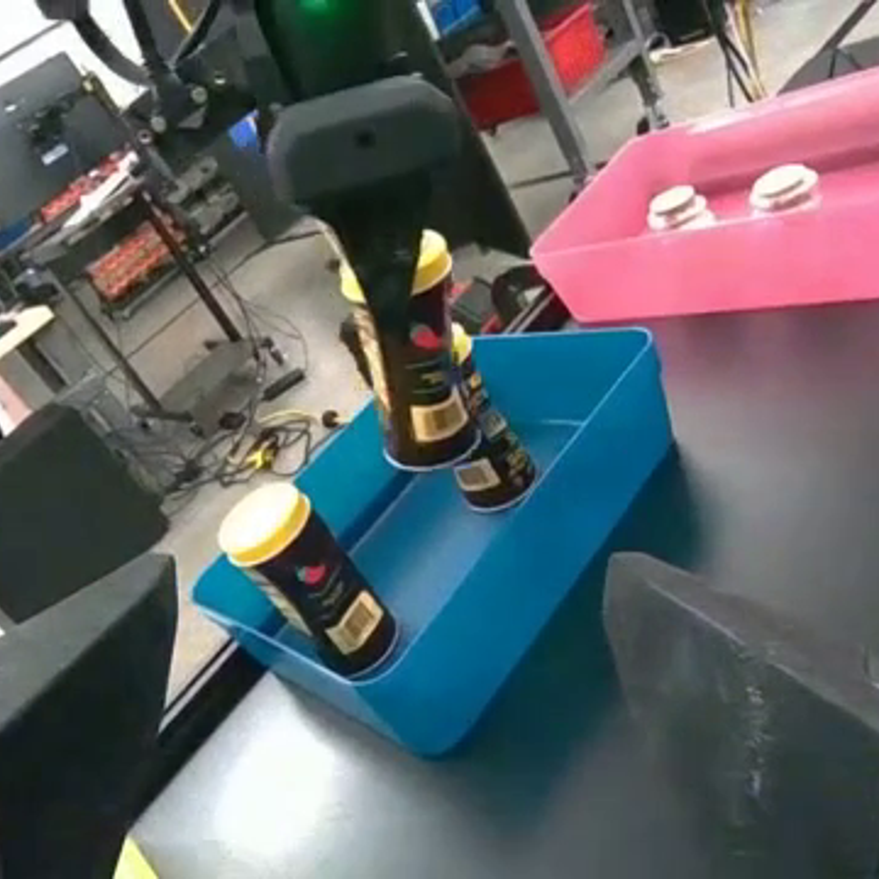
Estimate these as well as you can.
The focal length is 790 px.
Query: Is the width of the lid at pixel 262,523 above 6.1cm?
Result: No
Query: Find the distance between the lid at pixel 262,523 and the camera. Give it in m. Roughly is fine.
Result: That's 0.40m.
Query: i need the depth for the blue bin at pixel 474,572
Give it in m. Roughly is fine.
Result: I'd estimate 0.35m.
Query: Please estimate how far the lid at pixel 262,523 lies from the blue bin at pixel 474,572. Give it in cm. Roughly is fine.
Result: I get 11cm.
